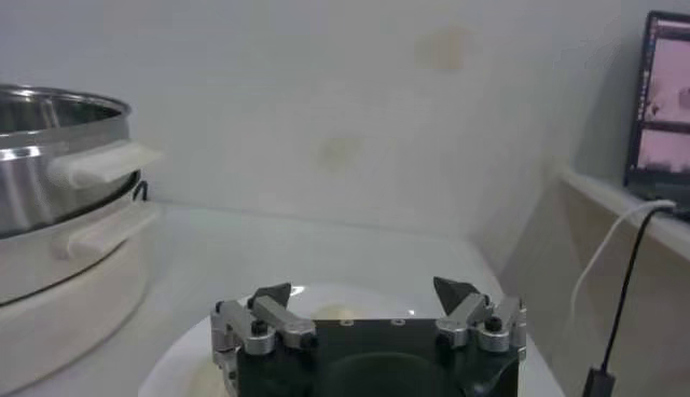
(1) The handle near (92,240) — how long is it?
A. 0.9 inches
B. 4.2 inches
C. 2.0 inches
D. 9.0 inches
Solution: B
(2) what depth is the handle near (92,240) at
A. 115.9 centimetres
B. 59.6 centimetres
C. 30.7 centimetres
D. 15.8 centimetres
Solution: C
